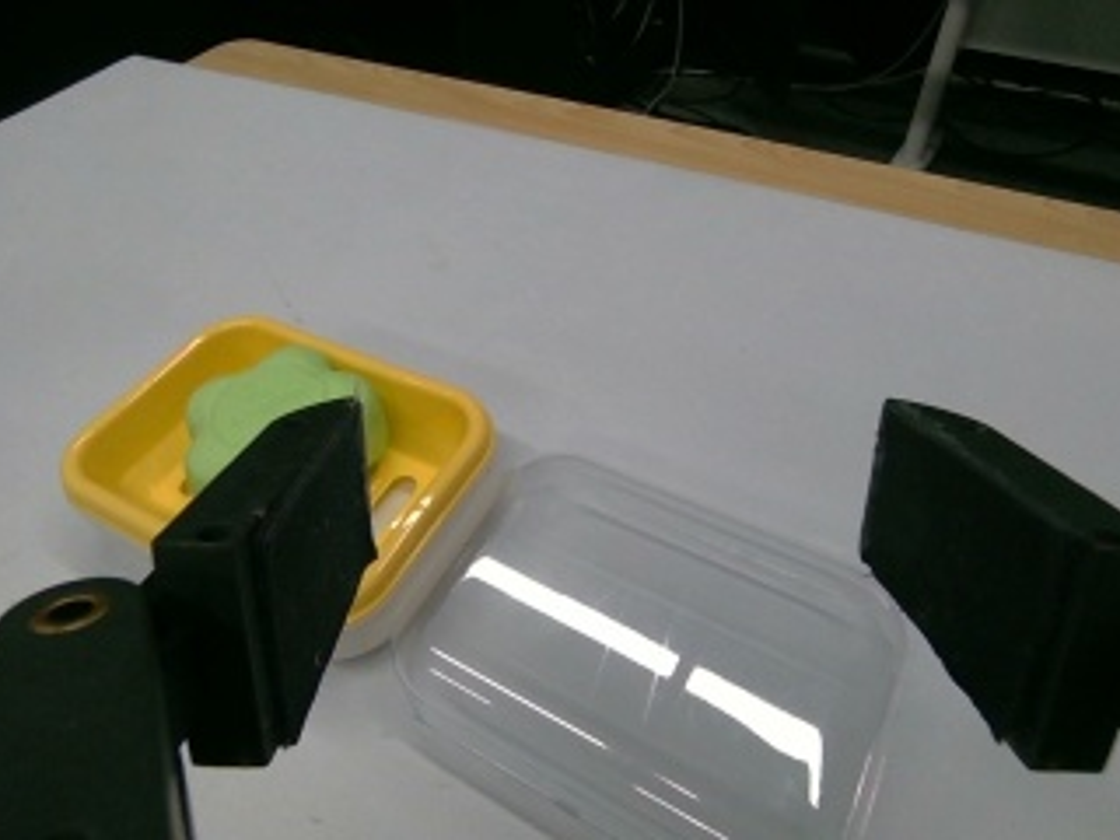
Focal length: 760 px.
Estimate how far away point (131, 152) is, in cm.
46.3
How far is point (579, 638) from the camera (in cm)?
23.2
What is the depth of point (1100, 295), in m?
0.32
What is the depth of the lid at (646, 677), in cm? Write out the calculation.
Real size ~ 13.2 cm
Opposite edges: (445, 596), (874, 769)
Apparent size = sqrt((874 - 445)**2 + (769 - 596)**2) = 463 px
Distance from the camera = focal length * real size / apparent size = 760 * 13.2 / 463 = 21.7 cm
